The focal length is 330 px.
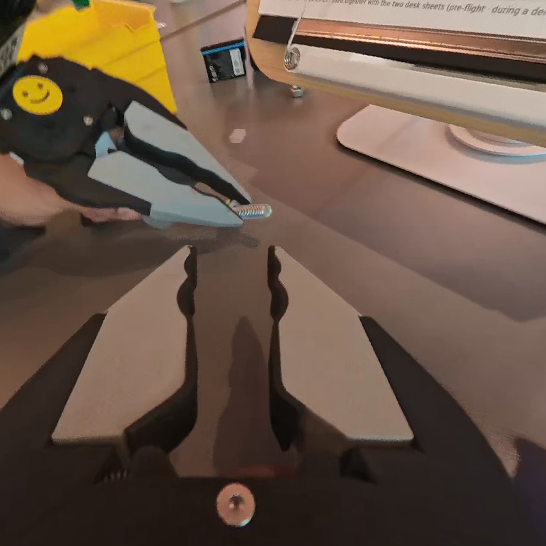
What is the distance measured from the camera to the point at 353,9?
197 mm

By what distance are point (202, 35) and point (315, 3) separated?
1.515ft

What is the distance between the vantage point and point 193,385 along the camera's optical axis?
0.240ft

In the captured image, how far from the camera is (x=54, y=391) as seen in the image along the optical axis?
0.213ft

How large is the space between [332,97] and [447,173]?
0.167 m

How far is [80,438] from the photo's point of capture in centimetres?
5.8

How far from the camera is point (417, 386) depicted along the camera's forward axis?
0.078m

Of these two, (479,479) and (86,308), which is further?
(86,308)

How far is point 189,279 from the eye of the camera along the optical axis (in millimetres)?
109

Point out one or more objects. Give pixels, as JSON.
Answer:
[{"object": "yellow bin", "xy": [97, 59]}]

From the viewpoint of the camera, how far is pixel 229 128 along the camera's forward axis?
0.356m

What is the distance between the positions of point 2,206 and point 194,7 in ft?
2.239

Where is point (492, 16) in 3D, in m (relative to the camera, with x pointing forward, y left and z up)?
(0.160, -0.094, 0.112)

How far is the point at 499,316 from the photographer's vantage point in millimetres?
189

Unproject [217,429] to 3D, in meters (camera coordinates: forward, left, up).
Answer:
(0.166, 0.030, -0.082)

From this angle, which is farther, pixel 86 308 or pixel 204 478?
pixel 86 308

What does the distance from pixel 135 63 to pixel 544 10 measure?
0.336 metres

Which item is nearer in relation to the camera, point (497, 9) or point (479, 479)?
point (479, 479)
